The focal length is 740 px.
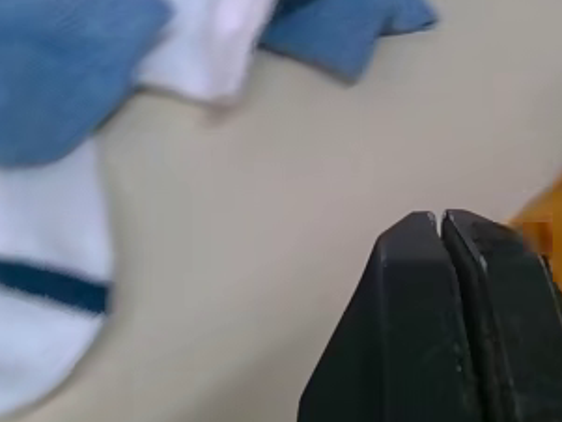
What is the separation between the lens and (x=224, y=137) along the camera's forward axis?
8.90 inches

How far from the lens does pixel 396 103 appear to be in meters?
0.244

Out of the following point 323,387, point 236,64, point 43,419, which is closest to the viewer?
point 323,387

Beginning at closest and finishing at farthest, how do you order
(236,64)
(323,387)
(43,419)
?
(323,387)
(43,419)
(236,64)

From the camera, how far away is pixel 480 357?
66 mm

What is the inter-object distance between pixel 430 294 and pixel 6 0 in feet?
0.627

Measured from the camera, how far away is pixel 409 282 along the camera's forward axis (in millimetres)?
73

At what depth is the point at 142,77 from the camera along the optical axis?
8.91 inches

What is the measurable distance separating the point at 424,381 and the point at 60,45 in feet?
0.592

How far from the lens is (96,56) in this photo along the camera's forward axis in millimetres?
216

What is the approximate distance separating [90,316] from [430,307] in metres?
0.121

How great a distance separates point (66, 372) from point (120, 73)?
8.7cm

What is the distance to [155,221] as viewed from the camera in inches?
8.16

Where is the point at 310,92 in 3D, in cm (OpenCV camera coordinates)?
(1.0, -3.9, 24.1)

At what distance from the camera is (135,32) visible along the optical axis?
8.73 inches

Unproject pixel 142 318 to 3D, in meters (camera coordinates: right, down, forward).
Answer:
(-0.034, 0.027, 0.192)

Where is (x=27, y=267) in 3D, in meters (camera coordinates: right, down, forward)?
(-0.058, 0.013, 0.180)

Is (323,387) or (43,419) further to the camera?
(43,419)

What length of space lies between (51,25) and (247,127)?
0.208 ft

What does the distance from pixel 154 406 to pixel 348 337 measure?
0.386 feet

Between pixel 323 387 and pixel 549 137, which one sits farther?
pixel 549 137

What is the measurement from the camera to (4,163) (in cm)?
18.8
